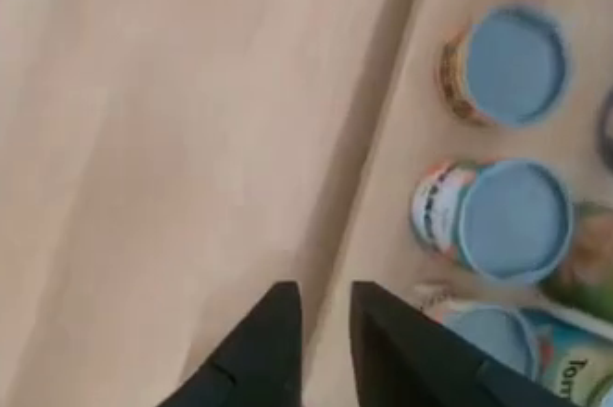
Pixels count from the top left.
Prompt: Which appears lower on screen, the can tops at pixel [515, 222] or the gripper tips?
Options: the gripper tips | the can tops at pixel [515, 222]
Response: the gripper tips

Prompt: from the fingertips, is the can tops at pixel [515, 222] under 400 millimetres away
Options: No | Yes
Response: Yes

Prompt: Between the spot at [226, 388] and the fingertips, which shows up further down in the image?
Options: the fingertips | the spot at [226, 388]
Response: the spot at [226, 388]

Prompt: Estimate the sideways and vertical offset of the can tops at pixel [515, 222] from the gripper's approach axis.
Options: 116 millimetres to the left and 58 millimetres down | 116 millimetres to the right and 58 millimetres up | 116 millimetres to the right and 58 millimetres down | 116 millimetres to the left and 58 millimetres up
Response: 116 millimetres to the right and 58 millimetres down

